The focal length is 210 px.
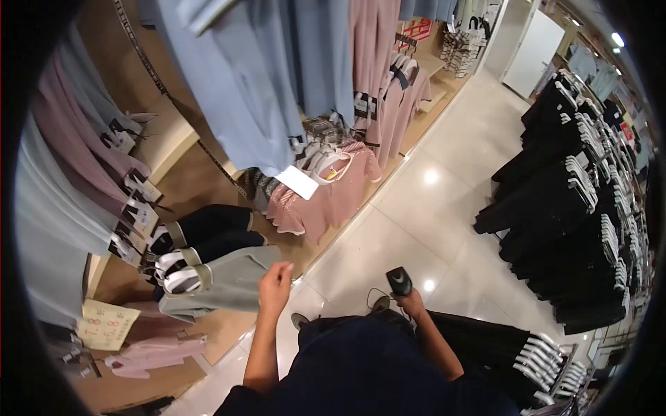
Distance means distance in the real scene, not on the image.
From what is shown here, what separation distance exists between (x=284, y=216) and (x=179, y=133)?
1.901ft

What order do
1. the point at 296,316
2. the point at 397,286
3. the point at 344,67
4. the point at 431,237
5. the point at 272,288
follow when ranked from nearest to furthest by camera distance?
the point at 344,67, the point at 272,288, the point at 397,286, the point at 296,316, the point at 431,237

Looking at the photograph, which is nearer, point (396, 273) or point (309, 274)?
point (396, 273)

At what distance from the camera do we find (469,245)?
1576 mm

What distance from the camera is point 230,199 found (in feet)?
3.008

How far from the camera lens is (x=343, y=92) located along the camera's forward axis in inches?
16.13

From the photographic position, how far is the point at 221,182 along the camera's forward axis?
32.98 inches

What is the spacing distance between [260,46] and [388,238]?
5.192ft

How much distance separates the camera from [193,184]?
2.174 feet

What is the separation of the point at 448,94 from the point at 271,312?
9.600 ft

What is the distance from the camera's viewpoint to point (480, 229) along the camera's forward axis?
1.633m

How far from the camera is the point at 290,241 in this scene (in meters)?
1.500

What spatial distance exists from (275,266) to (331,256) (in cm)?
111.8

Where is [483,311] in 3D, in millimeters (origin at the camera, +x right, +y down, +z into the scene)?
(1233, 926, 1318)

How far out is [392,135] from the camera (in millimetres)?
1168

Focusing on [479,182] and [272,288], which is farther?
[479,182]

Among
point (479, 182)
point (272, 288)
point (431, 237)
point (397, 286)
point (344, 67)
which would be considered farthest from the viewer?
point (479, 182)

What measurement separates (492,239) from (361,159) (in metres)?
1.589

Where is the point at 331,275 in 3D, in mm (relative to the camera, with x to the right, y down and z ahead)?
(-53, 534, 1491)

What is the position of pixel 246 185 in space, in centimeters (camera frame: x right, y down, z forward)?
(-42.3, -7.9, 90.8)

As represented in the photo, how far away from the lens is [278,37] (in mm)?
215

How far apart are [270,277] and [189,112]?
555mm
